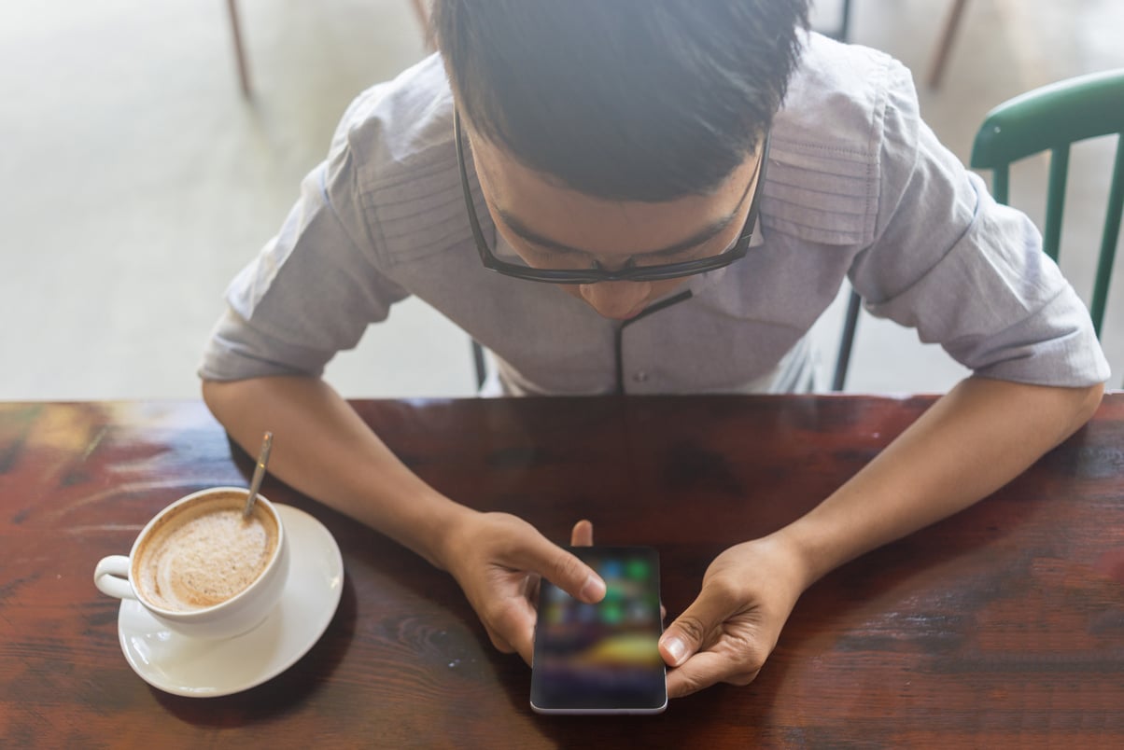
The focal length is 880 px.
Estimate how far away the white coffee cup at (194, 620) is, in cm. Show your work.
Edge pixels: (95, 567), (289, 567)
Physical span parallel to the image plane ≈ 17.4 cm
Span in the image = 289 - 95 = 194 px
Distance from the camera = focal length * physical span / span in the image = 880 * 17.4 / 194 = 78.9 cm
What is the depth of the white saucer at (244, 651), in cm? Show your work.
Edge pixels: (134, 672), (337, 543)
Physical span parallel to the image plane ≈ 21.9 cm
Span in the image = sqrt((337 - 134)^2 + (672 - 543)^2) = 241 px
Distance from the camera = focal length * physical span / span in the image = 880 * 21.9 / 241 = 80.0 cm
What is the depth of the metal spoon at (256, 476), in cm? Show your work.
Edge pixels: (270, 432), (246, 519)
Physical span parallel to the image plane ≈ 9.1 cm
Span in the image = sqrt((270 - 246)^2 + (519 - 432)^2) = 90 px
Distance from the camera = focal length * physical span / span in the image = 880 * 9.1 / 90 = 89.0 cm
